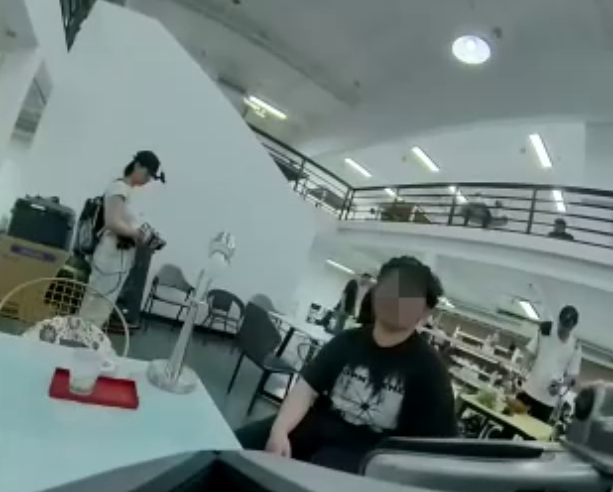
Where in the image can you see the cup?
x=84, y=377
